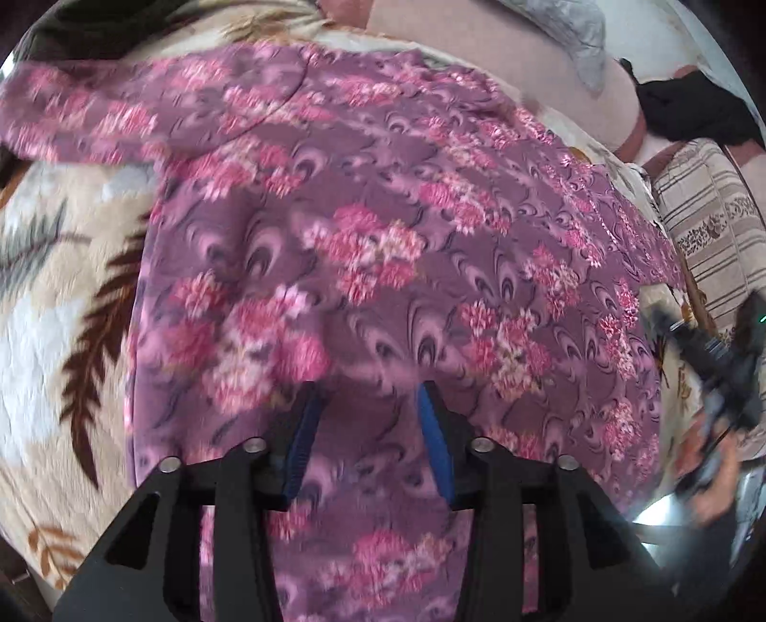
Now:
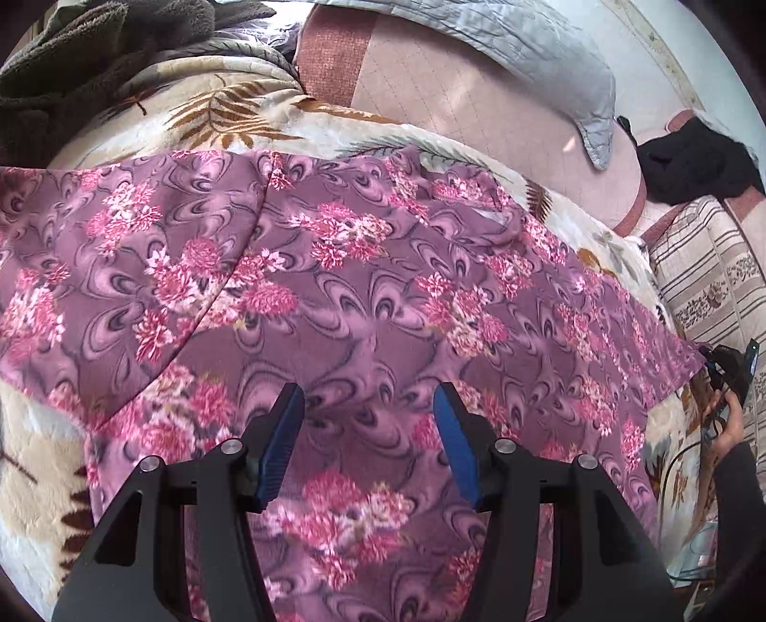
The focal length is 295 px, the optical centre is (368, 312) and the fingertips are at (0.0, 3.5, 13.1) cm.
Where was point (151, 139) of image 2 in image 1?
[208, 43]
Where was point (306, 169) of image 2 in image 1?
[336, 56]
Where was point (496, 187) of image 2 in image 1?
[487, 79]
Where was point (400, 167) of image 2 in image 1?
[408, 59]
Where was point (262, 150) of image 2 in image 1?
[301, 45]
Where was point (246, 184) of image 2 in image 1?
[292, 63]
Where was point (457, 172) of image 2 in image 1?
[454, 68]
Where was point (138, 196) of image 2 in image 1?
[210, 65]
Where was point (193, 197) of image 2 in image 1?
[254, 68]
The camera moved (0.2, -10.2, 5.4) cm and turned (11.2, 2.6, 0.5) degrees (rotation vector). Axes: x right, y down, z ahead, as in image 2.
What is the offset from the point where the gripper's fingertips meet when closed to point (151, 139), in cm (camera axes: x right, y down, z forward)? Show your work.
Match in image 1: (208, 43)
Lens distortion: too large to triangulate
Depth by eye ~ 16.9 cm
Right of the camera ~ -18.8 cm
Down from the camera ~ -15.0 cm
Offset = (right, down, depth) - fingertips = (-18.8, -15.0, 16.9) - (0.0, 3.5, 13.1) = (-18.8, -18.5, 3.8) cm
Between the fingers? no
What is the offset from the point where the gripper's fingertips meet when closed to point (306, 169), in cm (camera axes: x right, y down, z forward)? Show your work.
Match in image 1: (336, 56)
Lens distortion: too large to triangulate
Depth by eye ~ 19.6 cm
Right of the camera ~ -4.6 cm
Down from the camera ~ -10.6 cm
Offset = (right, down, depth) - fingertips = (-4.6, -10.6, 19.6) - (0.0, 3.5, 13.1) = (-4.6, -14.1, 6.5) cm
Between the fingers? no
